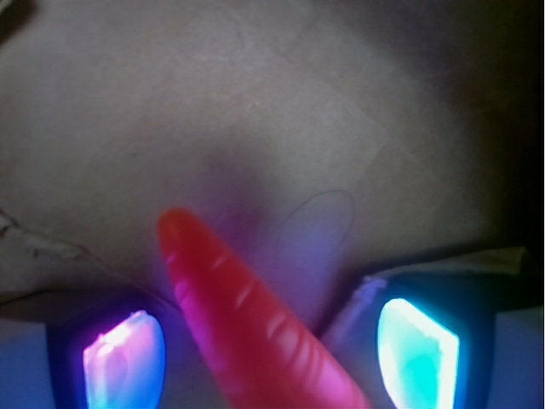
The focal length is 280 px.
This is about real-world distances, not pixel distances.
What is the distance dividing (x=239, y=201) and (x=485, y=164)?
0.06 metres

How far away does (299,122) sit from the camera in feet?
0.20

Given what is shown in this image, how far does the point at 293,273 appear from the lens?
6.9 centimetres

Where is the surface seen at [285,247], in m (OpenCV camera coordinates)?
(0.006, 0.009, 0.067)

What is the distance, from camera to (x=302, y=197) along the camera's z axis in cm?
6.5

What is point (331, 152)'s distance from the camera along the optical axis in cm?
6.3

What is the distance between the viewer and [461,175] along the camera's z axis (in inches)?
2.70

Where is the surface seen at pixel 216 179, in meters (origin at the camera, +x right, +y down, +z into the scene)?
(-0.009, -0.006, 0.061)

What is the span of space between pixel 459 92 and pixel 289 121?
0.136 ft

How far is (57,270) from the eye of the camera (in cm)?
6.1

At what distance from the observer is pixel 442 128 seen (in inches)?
2.56

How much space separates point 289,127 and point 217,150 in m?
0.02

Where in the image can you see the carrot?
(256, 314)

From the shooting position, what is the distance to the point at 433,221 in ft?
0.23

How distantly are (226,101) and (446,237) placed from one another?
0.07 metres
